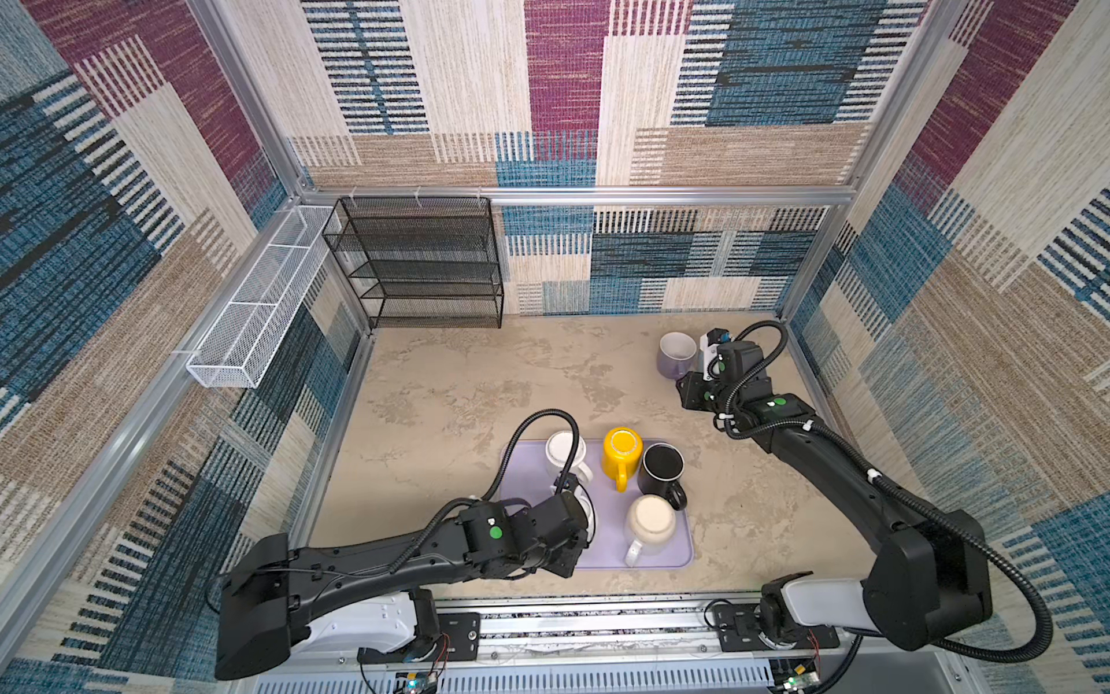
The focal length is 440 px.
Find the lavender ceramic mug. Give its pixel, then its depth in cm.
(677, 351), 110.6 cm
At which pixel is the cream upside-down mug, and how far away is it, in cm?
(651, 519), 78.8 cm
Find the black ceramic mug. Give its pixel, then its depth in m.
(662, 464), 0.848 m
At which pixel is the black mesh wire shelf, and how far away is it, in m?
(411, 262), 1.126 m
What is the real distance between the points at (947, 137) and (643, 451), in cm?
75.3
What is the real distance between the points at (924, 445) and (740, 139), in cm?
68.4
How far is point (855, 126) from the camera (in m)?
0.879
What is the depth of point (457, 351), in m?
1.166
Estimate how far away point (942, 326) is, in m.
0.760
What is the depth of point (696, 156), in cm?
92.4
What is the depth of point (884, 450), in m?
0.913
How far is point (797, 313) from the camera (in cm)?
122.4
